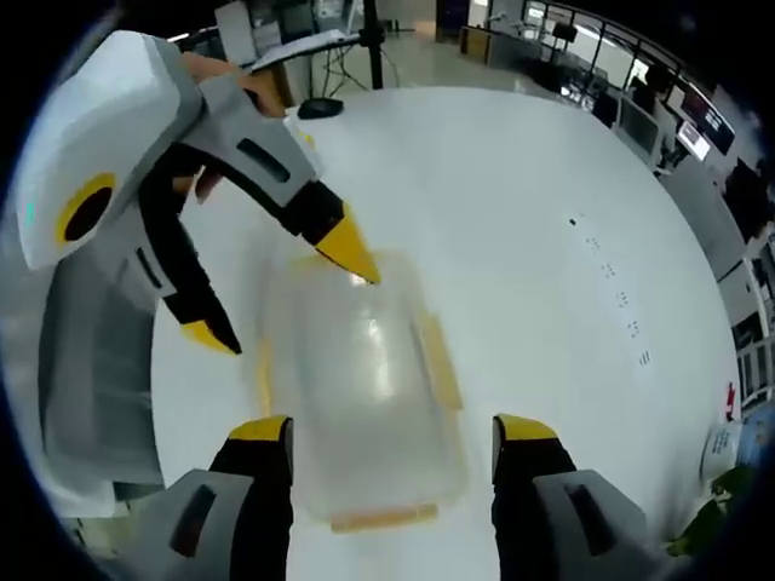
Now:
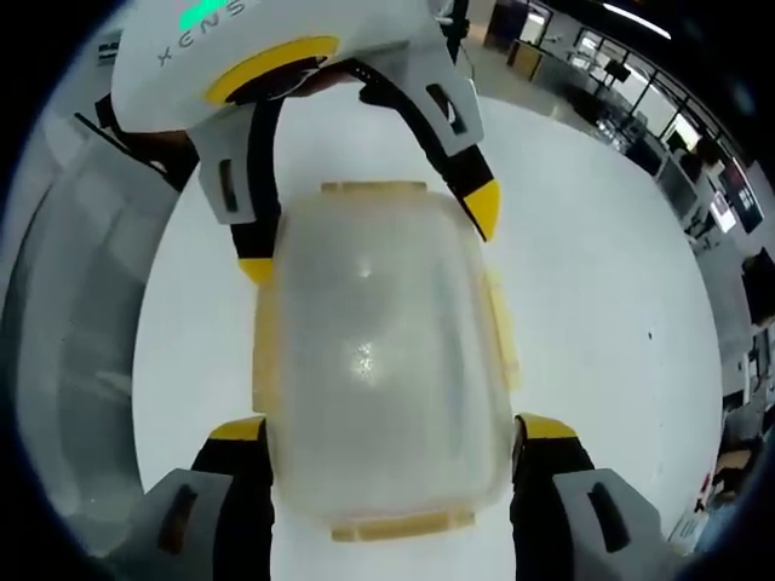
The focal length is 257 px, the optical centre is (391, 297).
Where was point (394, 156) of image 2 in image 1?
[319, 148]
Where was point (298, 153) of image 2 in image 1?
hidden
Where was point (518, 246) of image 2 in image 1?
[407, 177]
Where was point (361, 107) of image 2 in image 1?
[299, 122]
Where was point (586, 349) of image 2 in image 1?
[480, 232]
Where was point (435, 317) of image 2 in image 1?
hidden
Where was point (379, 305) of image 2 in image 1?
hidden
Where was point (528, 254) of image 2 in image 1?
[416, 180]
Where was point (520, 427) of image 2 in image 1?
on the gripper
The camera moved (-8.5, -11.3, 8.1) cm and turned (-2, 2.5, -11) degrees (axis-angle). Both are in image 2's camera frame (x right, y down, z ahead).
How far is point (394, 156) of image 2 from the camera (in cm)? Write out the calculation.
Same point in image 1: (319, 148)
Lens distortion: too large to triangulate
Estimated depth ≈ 25.6 cm
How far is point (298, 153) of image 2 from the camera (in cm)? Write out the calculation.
Same point in image 1: hidden, so can't triangulate
Estimated depth ≈ 24.9 cm
